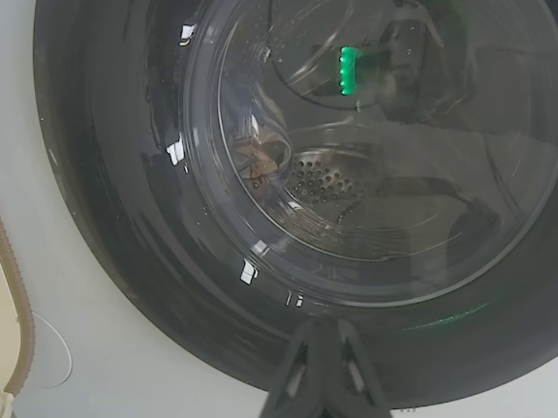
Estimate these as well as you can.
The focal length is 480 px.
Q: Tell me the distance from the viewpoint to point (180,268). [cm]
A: 38.8
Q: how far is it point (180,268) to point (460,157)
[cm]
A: 23.9
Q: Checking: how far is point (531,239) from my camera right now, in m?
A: 0.343
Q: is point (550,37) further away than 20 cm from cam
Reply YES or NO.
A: YES
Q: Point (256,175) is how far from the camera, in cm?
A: 40.1
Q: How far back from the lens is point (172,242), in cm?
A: 38.2
